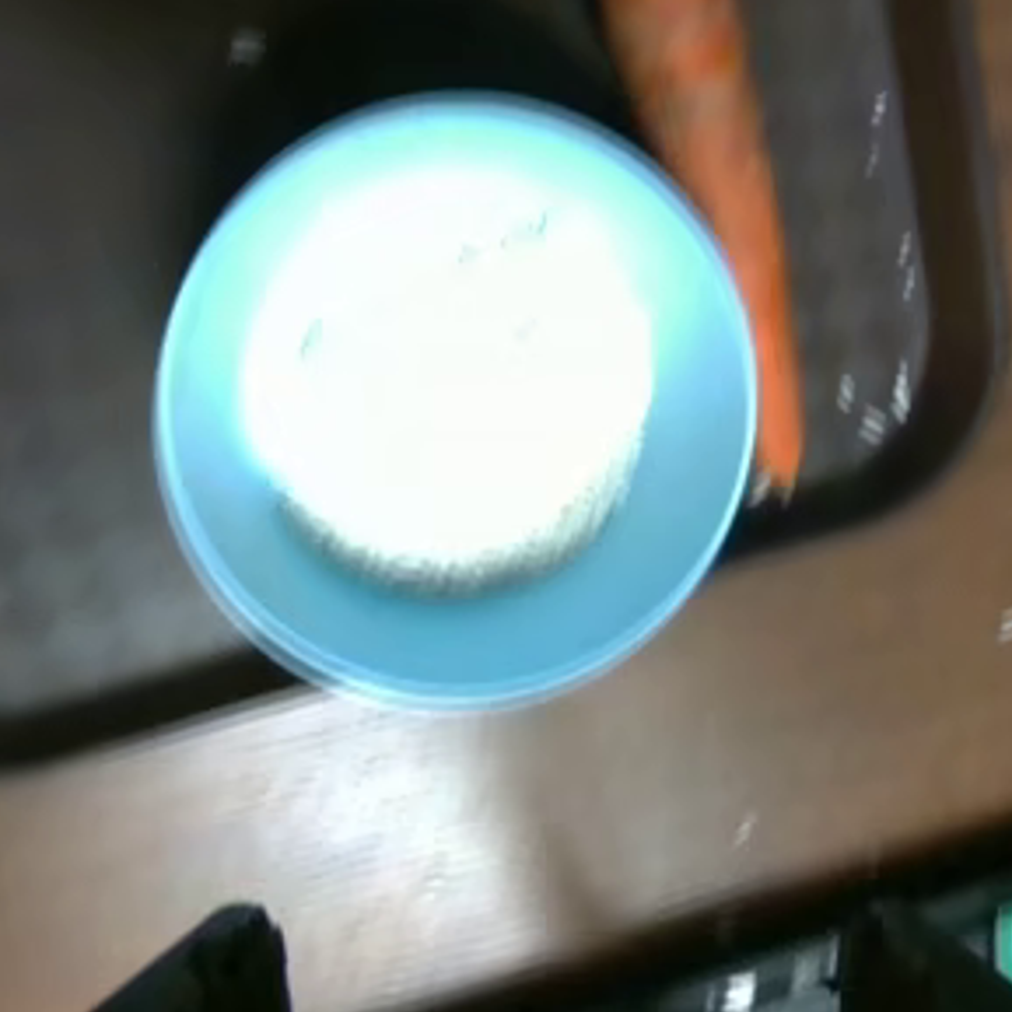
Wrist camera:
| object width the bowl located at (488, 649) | 119 millimeters |
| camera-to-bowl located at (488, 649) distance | 256 millimeters |
